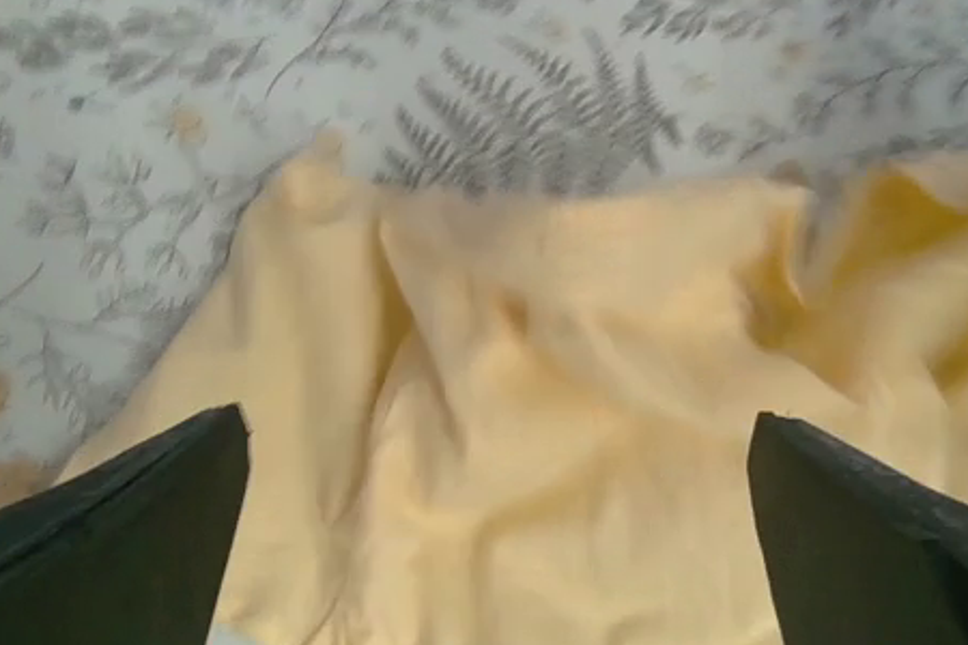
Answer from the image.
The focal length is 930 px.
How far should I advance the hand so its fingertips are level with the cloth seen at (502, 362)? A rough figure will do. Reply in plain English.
That'd be 12 cm.
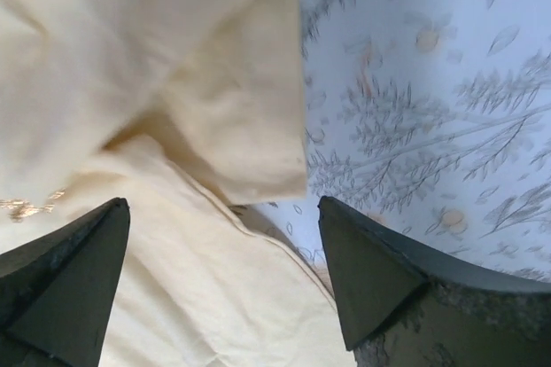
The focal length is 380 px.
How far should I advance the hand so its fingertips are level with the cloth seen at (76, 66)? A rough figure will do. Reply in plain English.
That'd be 8 cm.
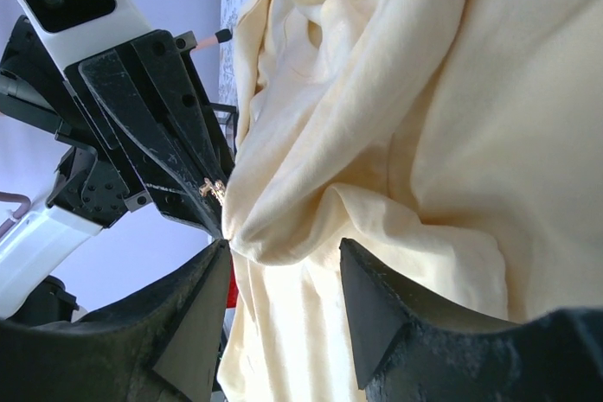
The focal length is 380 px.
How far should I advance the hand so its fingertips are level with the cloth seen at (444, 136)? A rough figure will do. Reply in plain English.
That'd be 4 cm.
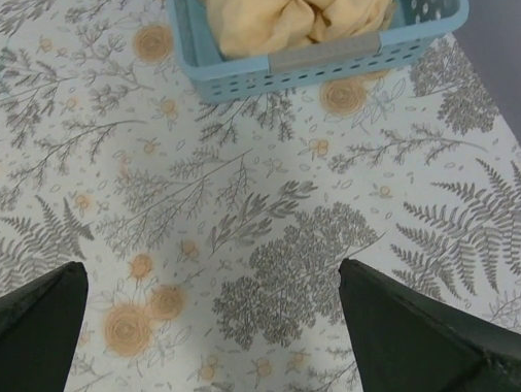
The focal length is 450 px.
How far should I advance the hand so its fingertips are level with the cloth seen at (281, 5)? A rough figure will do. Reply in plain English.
That'd be 28 cm.
